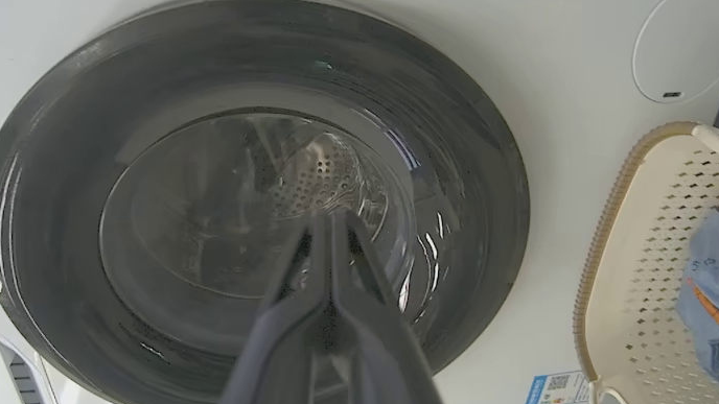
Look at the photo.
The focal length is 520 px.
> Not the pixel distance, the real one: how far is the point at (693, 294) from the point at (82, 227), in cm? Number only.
52
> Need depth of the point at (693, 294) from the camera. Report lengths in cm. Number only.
47
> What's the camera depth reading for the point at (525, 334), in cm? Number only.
61
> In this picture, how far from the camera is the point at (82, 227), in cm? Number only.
43
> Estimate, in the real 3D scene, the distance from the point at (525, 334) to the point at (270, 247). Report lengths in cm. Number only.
30
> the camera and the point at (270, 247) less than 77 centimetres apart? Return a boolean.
True
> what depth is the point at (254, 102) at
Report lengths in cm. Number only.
38
